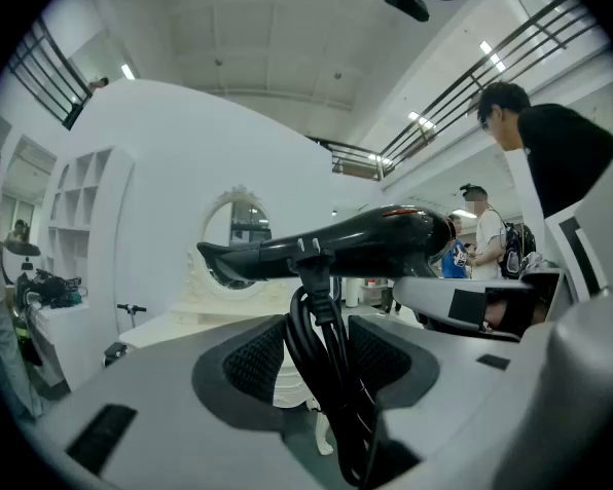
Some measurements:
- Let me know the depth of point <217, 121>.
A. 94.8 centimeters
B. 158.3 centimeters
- A. 94.8 centimeters
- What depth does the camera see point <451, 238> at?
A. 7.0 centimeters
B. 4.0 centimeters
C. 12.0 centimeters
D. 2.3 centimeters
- C. 12.0 centimeters
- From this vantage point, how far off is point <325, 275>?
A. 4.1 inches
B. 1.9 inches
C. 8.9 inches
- A. 4.1 inches
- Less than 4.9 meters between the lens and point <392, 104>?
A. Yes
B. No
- A. Yes
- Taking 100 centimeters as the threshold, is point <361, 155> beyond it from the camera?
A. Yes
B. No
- A. Yes
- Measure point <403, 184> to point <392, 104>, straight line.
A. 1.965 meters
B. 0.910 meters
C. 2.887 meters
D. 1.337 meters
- A. 1.965 meters
